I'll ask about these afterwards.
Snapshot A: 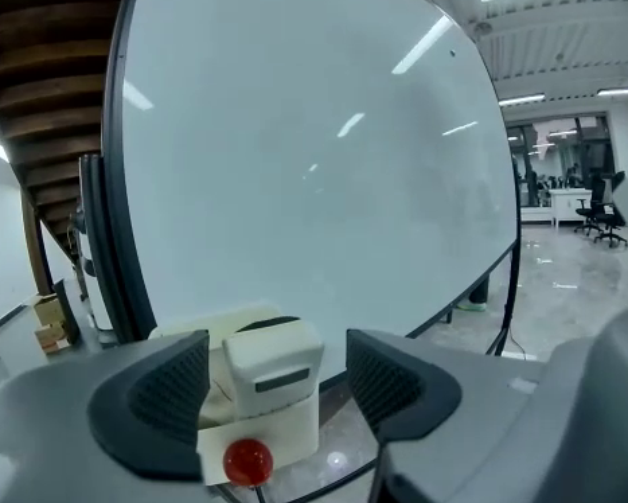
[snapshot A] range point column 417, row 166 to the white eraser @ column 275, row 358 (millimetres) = 341
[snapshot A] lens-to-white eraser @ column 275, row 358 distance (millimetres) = 101
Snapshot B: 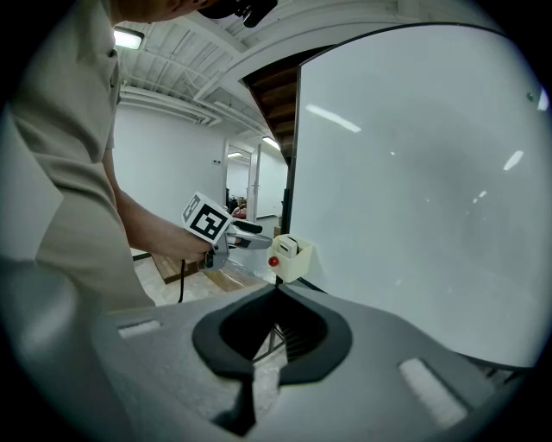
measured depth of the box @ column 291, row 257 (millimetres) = 351
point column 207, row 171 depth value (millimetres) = 2505
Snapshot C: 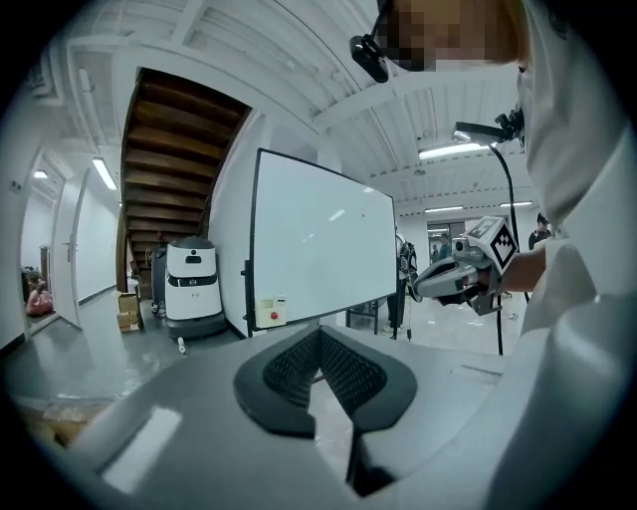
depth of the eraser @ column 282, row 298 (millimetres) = 602
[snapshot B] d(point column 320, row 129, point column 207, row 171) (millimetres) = 2804
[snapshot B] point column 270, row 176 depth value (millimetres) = 4338
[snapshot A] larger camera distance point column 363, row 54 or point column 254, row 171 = point column 363, row 54
